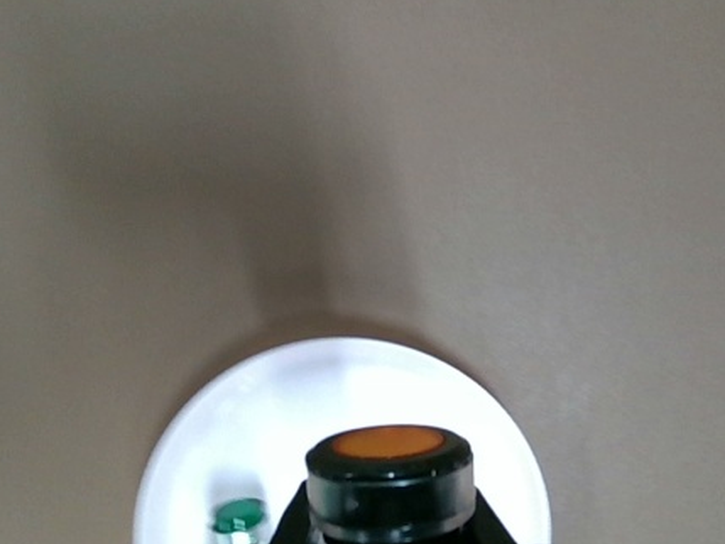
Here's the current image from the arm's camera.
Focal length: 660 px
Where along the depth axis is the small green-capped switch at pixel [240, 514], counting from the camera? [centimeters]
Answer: 28.9cm
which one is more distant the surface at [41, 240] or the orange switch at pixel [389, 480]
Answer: The surface at [41, 240]
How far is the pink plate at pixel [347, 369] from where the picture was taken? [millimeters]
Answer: 301mm
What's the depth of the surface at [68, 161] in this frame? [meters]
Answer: 0.307m
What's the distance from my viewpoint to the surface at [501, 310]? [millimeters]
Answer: 301mm
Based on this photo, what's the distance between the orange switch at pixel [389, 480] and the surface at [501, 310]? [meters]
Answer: 0.193m
